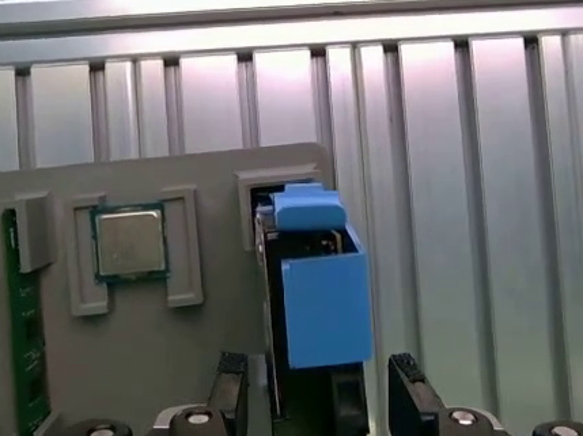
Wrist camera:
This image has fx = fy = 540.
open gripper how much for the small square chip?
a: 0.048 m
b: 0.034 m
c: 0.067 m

b

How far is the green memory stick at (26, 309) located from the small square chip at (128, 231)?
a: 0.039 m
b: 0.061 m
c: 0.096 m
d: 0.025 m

b

